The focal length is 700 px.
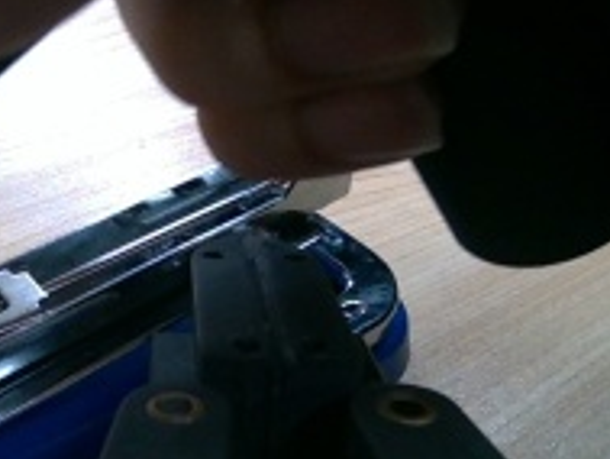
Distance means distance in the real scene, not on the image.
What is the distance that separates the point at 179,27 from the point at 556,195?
0.04 m

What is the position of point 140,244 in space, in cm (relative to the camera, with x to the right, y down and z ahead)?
(-2.7, 0.2, 11.4)

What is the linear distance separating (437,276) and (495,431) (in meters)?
0.04

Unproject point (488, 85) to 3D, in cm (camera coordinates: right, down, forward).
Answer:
(1.5, -1.2, 6.2)

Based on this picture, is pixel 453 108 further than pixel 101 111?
No

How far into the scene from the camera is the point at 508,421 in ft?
0.44

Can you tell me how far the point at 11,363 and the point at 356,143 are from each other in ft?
0.19

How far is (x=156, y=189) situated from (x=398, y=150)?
12.3 centimetres

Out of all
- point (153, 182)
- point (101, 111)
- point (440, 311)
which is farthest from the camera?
point (101, 111)

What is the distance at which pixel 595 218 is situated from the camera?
0.219ft

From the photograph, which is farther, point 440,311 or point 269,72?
point 440,311

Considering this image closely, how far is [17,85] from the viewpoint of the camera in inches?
8.53

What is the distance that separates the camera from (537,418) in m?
0.14

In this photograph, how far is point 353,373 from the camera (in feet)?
0.27

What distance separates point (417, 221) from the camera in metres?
0.18

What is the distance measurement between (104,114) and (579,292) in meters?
0.14

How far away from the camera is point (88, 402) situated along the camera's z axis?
0.10 metres

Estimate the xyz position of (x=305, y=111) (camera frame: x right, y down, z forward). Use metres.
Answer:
(0.000, -0.010, 0.064)

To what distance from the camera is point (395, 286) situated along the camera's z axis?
0.439 feet

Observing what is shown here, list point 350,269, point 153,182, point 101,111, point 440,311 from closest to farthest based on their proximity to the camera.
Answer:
point 350,269 < point 440,311 < point 153,182 < point 101,111

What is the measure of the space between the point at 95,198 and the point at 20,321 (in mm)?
80

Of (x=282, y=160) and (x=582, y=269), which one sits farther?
(x=582, y=269)

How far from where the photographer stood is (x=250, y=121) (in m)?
0.07
